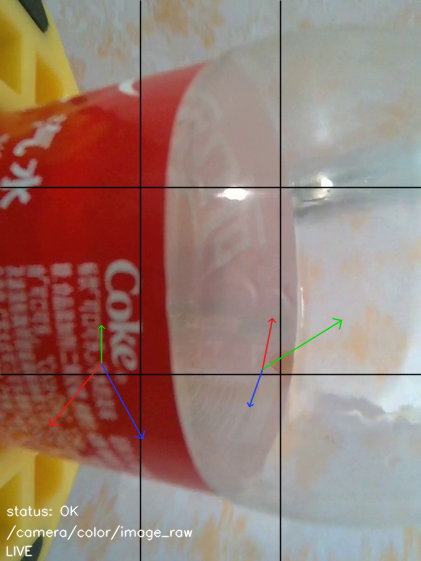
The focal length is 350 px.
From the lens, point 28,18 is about 5.8 cm away.
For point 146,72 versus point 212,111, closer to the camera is point 212,111.
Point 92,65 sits 25.7 cm from the camera.
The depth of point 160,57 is 24.8 cm.
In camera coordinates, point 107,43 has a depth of 24.2 cm.
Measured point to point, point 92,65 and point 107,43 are 2.2 cm apart.
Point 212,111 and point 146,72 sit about 14.1 cm from each other.
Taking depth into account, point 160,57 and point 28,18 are 22.2 cm apart.
